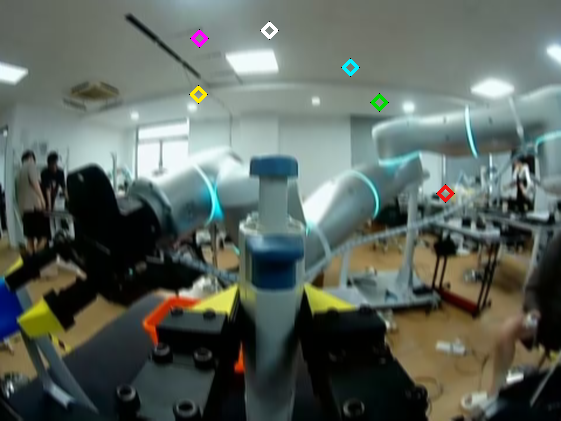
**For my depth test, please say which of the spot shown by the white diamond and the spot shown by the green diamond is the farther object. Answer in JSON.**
{"answer": "spot shown by the green diamond"}

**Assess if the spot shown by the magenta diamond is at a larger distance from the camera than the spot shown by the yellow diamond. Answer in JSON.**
{"answer": false}

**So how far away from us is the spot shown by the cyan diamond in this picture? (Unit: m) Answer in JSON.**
{"answer_m": 2.88}

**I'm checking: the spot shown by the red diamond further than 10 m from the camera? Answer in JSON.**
{"answer": false}

